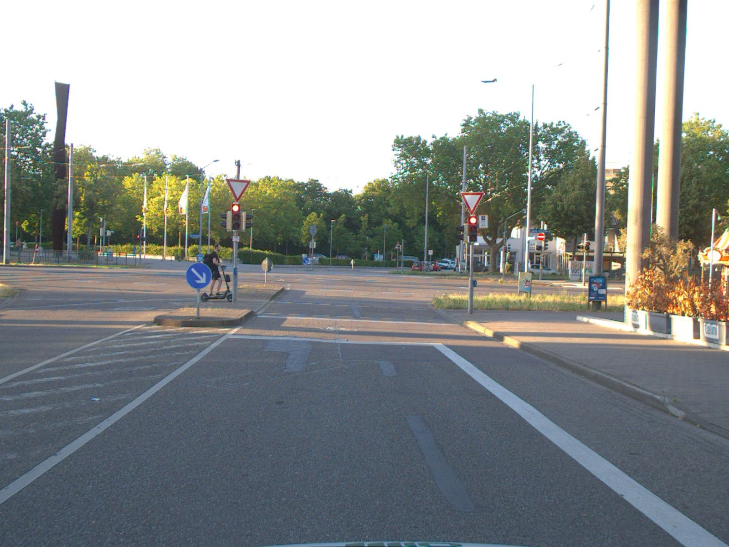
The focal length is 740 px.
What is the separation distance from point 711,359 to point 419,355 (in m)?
4.78

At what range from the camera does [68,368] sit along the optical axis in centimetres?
1035

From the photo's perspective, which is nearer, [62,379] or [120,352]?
[62,379]

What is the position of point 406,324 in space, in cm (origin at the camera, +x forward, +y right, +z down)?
(1974, 112, 130)

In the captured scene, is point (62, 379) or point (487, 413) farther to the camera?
point (62, 379)

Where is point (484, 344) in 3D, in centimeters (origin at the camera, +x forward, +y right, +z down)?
(1517, 247, 139)

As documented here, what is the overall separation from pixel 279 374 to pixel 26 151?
258 feet

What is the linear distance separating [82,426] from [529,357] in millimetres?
8254

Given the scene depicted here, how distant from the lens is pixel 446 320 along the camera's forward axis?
22189mm

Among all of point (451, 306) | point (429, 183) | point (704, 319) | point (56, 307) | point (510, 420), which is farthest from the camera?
point (429, 183)

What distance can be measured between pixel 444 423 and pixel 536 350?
265 inches

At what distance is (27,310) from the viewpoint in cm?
2205

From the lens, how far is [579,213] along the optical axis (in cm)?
6874

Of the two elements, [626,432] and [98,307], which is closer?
[626,432]

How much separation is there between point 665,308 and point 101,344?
11.8 m

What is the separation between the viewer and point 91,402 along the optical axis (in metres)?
8.13

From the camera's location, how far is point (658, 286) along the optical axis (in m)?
16.7

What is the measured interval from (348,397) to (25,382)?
4.07 meters

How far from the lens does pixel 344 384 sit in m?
9.59

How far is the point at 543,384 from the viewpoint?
9.94m

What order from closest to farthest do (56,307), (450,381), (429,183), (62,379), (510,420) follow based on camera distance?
(510,420) < (62,379) < (450,381) < (56,307) < (429,183)

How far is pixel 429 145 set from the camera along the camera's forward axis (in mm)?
77678

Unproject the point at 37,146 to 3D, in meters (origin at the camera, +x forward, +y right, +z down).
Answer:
(79.59, -35.44, -13.09)
